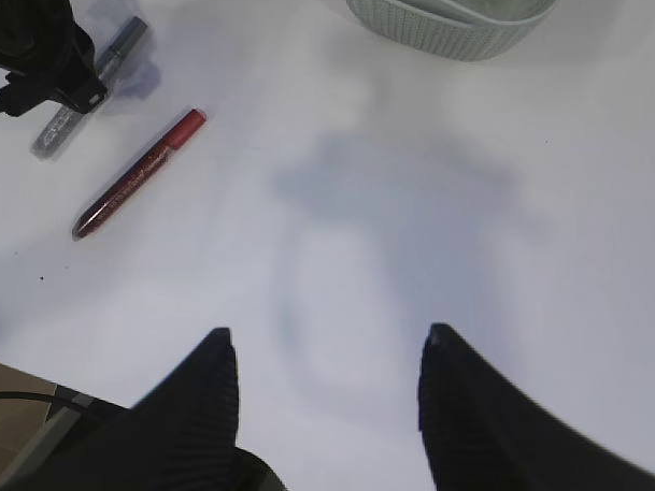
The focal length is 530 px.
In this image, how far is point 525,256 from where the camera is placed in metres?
0.381

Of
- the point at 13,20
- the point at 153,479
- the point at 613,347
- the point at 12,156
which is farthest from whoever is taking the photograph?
the point at 12,156

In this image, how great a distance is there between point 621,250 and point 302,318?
0.233 meters

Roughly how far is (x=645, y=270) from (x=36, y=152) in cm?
45.6

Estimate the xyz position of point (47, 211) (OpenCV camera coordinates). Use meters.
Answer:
(-0.212, -0.026, 0.404)

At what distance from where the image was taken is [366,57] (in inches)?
15.72

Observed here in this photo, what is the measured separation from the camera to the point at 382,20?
362 millimetres

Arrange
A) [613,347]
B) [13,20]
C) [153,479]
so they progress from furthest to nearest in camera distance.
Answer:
[613,347] > [13,20] > [153,479]

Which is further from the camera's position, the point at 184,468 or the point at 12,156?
the point at 12,156

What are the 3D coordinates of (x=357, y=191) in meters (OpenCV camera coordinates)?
(0.022, -0.040, 0.392)

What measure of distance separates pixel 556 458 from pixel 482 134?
0.349m

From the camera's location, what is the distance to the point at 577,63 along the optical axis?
390 mm

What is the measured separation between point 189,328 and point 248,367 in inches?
2.07

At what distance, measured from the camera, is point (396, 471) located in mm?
376

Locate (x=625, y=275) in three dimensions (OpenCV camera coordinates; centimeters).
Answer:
(21.1, 2.1, 37.6)

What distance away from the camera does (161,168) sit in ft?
1.318

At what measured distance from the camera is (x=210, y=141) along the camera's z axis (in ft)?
1.317

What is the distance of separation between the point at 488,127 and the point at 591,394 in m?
0.203

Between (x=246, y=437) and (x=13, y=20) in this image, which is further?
(x=246, y=437)

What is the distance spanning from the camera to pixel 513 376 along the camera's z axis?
37.6cm

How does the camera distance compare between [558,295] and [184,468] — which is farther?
[558,295]

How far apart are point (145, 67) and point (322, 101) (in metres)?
0.140

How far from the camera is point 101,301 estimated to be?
15.62 inches
